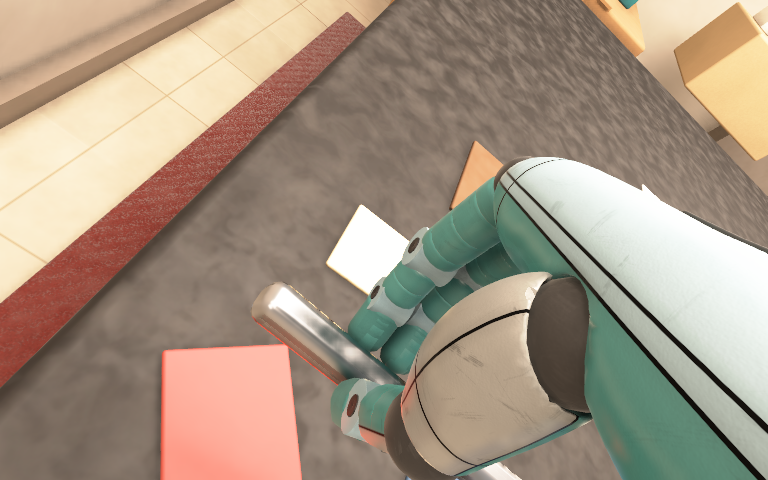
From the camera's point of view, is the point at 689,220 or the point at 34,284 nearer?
the point at 689,220

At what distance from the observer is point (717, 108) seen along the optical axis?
2027 mm

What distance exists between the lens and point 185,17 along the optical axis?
1456 mm

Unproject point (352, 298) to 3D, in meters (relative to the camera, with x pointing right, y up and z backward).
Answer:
(-0.032, -0.060, -0.454)

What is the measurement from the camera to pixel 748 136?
2.063m

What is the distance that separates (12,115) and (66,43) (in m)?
0.230

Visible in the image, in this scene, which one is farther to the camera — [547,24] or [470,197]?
[547,24]

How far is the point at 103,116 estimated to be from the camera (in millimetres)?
1192

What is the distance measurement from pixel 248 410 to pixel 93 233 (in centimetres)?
90.2

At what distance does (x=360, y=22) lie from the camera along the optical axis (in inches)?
84.50

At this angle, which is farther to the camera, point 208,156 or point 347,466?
point 208,156

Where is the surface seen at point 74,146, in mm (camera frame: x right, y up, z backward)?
(-779, 235, -1112)

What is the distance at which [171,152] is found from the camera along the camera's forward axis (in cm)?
125.6

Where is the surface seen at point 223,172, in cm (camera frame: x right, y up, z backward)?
(-16.2, 6.8, -44.5)

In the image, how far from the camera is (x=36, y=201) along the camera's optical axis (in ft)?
3.307

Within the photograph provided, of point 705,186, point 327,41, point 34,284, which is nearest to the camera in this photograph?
point 34,284

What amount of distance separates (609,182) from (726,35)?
2561mm

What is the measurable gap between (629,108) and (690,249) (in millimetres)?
1509

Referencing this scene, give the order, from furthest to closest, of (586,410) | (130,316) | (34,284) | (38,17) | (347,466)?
(38,17) > (34,284) > (347,466) > (130,316) > (586,410)

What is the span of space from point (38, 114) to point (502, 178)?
1.347 meters

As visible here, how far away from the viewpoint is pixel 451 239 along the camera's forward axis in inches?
6.45

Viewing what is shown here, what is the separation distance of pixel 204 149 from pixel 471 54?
822mm

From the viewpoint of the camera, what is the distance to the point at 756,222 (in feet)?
5.205
